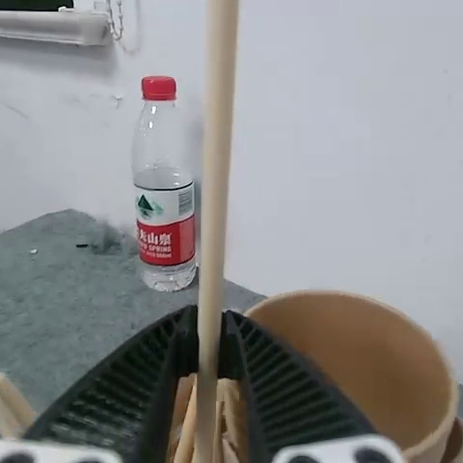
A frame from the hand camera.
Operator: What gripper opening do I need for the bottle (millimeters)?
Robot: Roughly 60 mm.
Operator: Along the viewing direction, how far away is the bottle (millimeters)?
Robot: Looks like 435 mm.
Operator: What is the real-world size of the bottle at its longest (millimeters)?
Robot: 222 mm or so.
